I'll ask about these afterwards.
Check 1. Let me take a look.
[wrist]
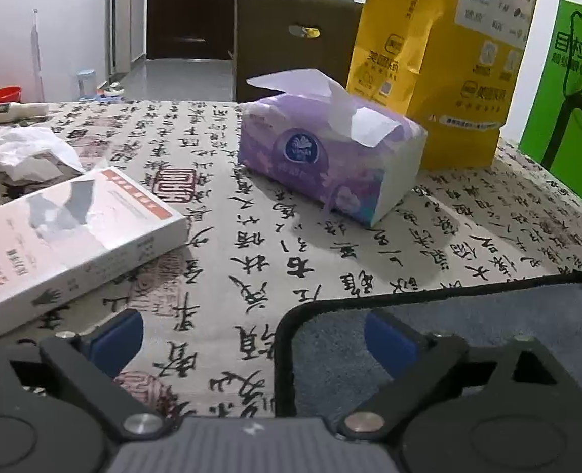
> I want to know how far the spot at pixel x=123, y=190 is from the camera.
about 23.2 cm
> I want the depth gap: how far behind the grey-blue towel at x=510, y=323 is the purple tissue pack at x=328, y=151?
about 6.5 cm
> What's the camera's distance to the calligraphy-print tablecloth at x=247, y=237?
about 24.7 cm
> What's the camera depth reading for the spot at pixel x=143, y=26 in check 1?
about 348.9 cm
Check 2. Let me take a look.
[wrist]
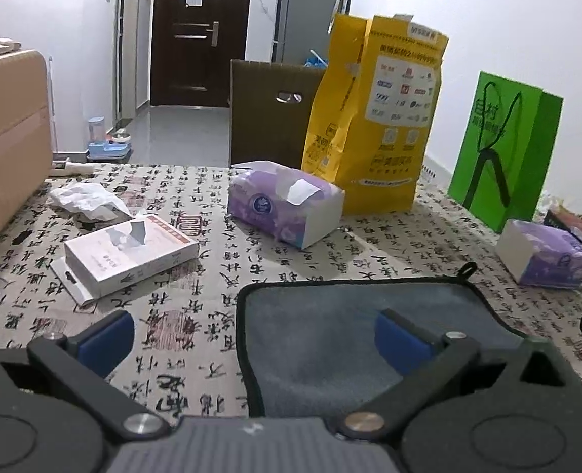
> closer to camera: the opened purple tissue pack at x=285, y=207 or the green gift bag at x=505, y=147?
the opened purple tissue pack
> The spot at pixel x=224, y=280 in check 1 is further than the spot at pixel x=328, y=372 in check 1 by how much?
about 5.5 cm
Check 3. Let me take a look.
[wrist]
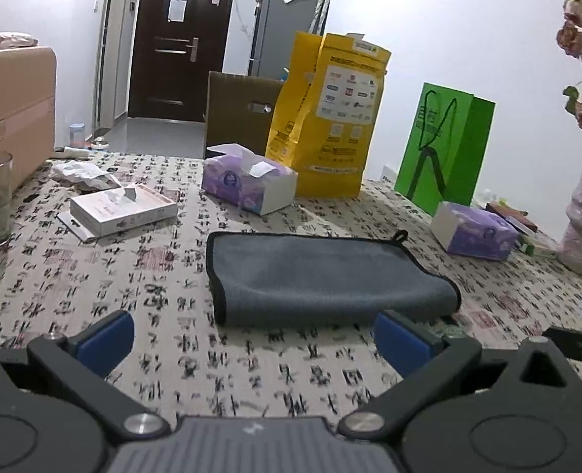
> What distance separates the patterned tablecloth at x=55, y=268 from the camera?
about 35.6 cm
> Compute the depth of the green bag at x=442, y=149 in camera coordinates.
about 72.7 cm
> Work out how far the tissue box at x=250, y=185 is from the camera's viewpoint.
about 57.2 cm
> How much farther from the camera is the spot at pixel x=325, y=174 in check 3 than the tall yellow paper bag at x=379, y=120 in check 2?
19.5 cm
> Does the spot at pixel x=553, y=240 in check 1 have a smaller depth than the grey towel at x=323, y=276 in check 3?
yes
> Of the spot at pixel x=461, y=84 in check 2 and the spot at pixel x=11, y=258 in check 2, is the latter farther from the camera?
no
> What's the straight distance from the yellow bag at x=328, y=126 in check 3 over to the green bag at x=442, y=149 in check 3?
about 27.0 cm
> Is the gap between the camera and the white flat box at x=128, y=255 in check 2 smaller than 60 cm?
yes
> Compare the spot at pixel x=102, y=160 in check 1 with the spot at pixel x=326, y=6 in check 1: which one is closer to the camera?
the spot at pixel x=102, y=160 in check 1
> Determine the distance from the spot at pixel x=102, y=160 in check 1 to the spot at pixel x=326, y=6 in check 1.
about 83.5 cm
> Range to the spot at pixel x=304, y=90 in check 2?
about 116.3 cm
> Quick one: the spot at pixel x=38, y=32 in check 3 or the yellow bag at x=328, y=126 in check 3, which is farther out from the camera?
the spot at pixel x=38, y=32 in check 3
